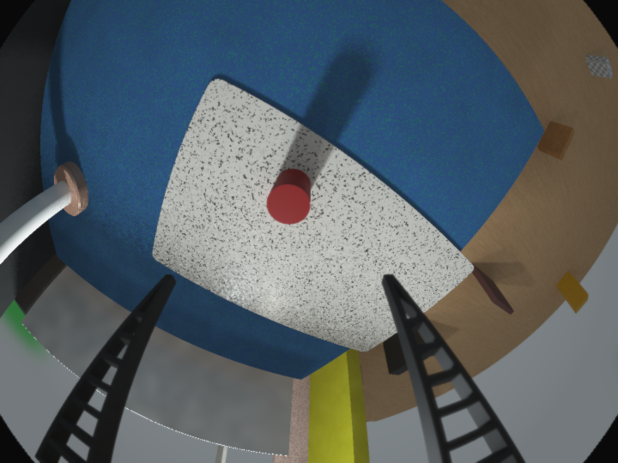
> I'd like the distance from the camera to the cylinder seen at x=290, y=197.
17.9 centimeters.
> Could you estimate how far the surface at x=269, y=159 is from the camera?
20.9 centimeters.
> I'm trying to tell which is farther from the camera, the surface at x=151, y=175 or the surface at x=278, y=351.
The surface at x=278, y=351.
